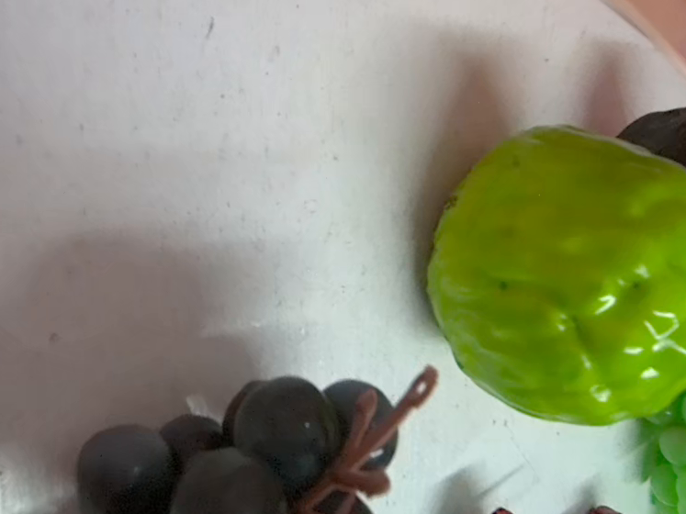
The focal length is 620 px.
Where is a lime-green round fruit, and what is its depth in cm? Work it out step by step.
Pixel: (584, 287)
Edge pixels: (530, 413), (635, 148)
Span in the image = sqrt((635 - 530)^2 + (413 - 148)^2) = 285 px
True span: about 6.7 cm
Distance from the camera = focal length * true span / span in the image = 620 * 6.7 / 285 = 14.6 cm
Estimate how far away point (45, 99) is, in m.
0.110
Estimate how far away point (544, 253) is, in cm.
14.6
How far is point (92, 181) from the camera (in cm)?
11.8
